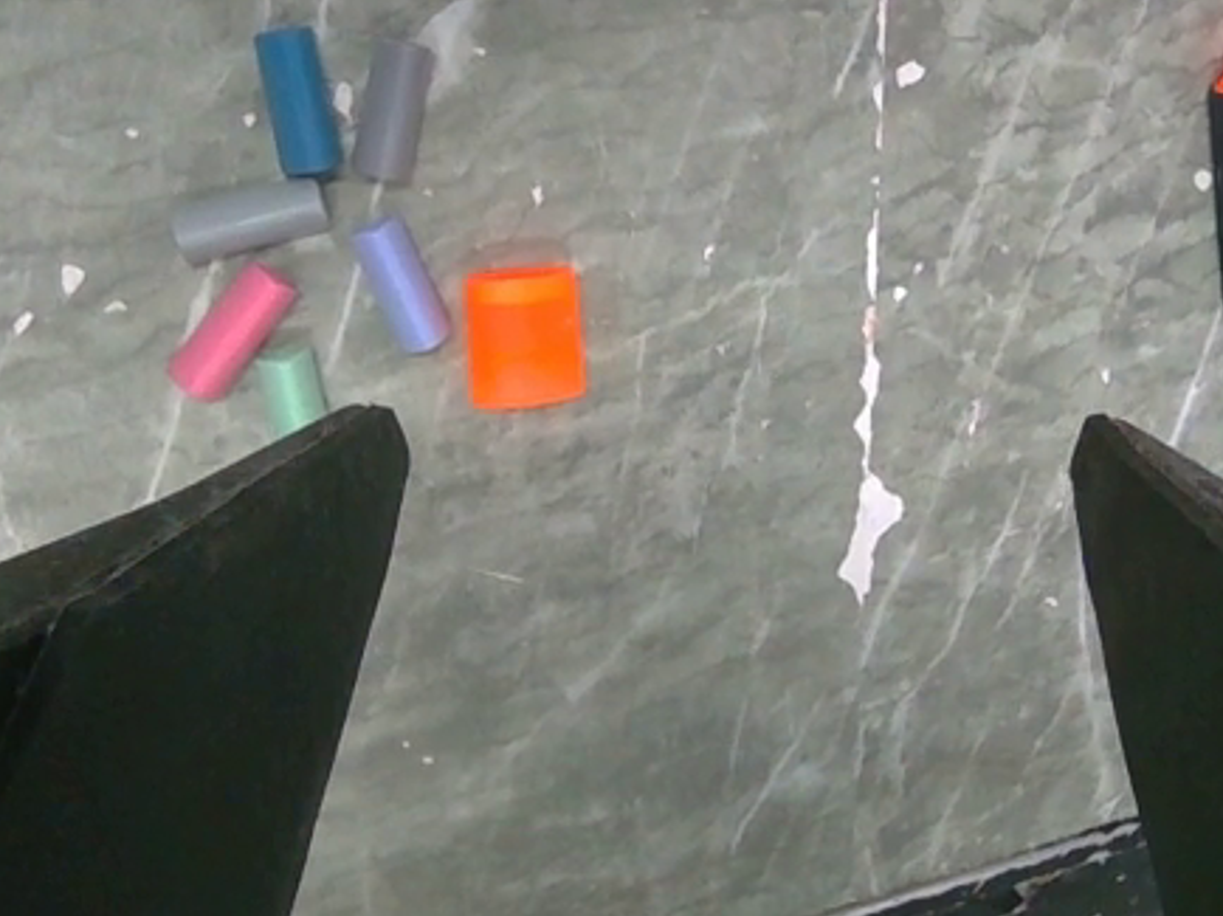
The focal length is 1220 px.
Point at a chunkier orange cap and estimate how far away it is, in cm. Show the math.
Position in the image: (528, 333)
Endpoints: (520, 266), (529, 407)
Size in pixels = √((529 − 520)² + (407 − 266)²) = 141 px
True size ≈ 3.3 cm
Distance from the camera = focal length × true size ÷ size in pixels = 1220 × 3.3 ÷ 141 = 28.6 cm
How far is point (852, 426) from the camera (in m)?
0.34
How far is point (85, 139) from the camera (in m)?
0.25
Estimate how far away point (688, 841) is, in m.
0.35
